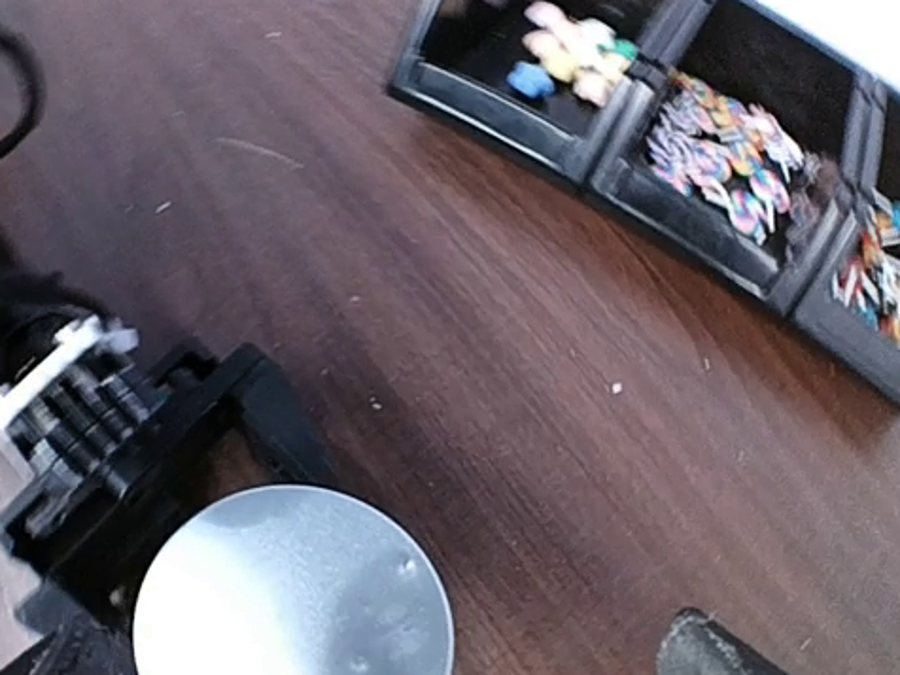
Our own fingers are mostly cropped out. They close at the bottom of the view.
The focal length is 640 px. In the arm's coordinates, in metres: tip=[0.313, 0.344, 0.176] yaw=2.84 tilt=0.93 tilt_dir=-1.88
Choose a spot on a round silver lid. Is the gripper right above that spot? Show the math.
Round silver lid: at (295, 619)
Going straight down, the gripper lands at: (383, 656)
Gap right in the image ≈ -0.022 m
Gap up in the image ≈ 0.010 m
Image right, in the arm's axes = (cos(yaw), sin(yaw)) = (cos(2.84), sin(2.84)) = (-0.955, 0.297)
Image up, in the arm's axes = (-sin(yaw), cos(yaw)) = (-0.297, -0.955)
Move = gap right × image right + gap up × image up = -0.022 × (-0.955, 0.297) + 0.010 × (-0.297, -0.955) = (0.018, -0.016) m
Goal = tip + move = (0.313, 0.344) + (0.018, -0.016) = (0.331, 0.328) m
Length of the move = √(0.018² + (-0.016)²) = 0.024 m
Lined up (within 0.02 m)? 0.024 ≥ 0.02, so no
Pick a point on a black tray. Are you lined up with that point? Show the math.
Black tray: at (464, 46)
Going straight down, the gripper lands at: (383, 656)
Gap right in the image ≈ 0.056 m
Gap up in the image ≈ 0.328 m
Image right, in the arm's axes = (cos(yaw), sin(yaw)) = (cos(2.84), sin(2.84)) = (-0.955, 0.297)
Image up, in the arm's axes = (-sin(yaw), cos(yaw)) = (-0.297, -0.955)
Move = gap right × image right + gap up × image up = 0.056 × (-0.955, 0.297) + 0.328 × (-0.297, -0.955) = (-0.151, -0.297) m
Goal = tip + move = (0.313, 0.344) + (-0.151, -0.297) = (0.162, 0.047) m
Length of the move = √((-0.151)² + (-0.297)²) = 0.333 m
Lined up (within 0.02 m)? 0.333 ≥ 0.02, so no
